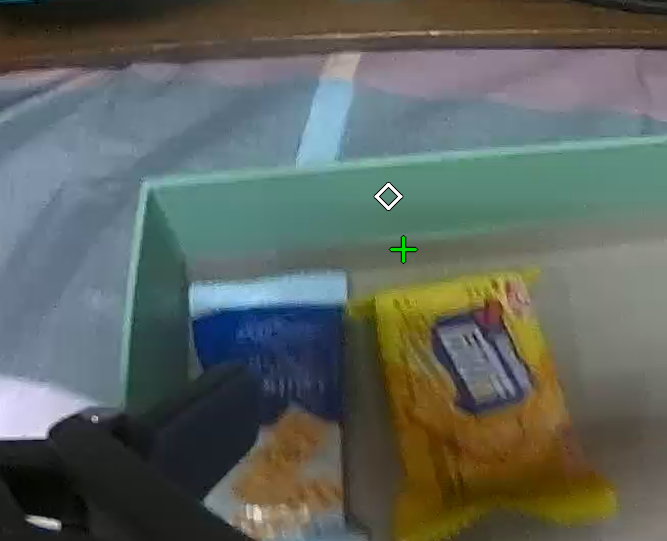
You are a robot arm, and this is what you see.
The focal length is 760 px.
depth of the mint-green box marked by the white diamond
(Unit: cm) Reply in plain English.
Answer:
The mint-green box marked by the white diamond has a depth from the camera of 24.0cm.
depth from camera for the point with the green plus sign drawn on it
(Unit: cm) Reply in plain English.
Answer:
The z-distance from the camera to the point with the green plus sign drawn on it is 26.0cm.
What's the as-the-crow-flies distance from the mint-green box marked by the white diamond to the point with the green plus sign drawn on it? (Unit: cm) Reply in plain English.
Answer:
The estimated distance from the point with the green plus sign drawn on it to the mint-green box marked by the white diamond is 2.6cm.
